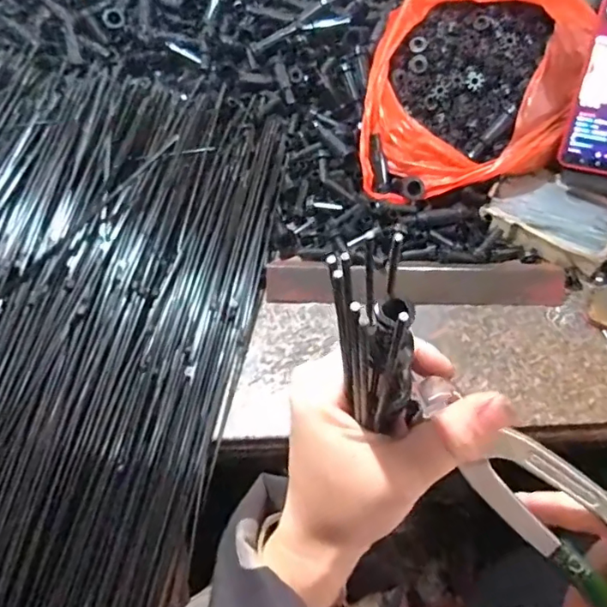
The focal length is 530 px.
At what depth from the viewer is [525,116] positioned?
1.619 feet

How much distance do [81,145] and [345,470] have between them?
0.44 meters

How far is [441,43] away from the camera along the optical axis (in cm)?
55.6

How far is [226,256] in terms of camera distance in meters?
0.53

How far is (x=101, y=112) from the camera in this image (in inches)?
21.36

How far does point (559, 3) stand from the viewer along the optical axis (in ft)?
1.58

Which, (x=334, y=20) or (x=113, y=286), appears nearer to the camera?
(x=113, y=286)

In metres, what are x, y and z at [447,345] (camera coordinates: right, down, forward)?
(0.136, 0.035, 0.495)

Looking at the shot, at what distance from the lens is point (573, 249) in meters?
0.50

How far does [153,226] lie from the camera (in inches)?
20.35

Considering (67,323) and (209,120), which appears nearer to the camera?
(67,323)

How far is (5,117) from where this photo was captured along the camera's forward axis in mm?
525

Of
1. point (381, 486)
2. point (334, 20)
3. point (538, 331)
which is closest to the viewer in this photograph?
point (381, 486)

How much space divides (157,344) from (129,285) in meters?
0.06

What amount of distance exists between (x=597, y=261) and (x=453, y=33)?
0.971 feet

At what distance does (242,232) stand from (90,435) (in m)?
0.22

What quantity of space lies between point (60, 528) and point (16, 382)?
0.382ft

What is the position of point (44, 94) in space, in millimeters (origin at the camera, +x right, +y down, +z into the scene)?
(-268, -221, 553)

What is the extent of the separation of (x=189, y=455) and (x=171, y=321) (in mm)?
114

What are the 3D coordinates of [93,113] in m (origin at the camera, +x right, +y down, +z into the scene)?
(-0.214, -0.198, 0.542)

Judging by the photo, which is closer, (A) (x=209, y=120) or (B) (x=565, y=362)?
(B) (x=565, y=362)

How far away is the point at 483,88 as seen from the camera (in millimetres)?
542

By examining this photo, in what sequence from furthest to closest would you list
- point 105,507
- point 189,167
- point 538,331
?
point 189,167 > point 538,331 > point 105,507
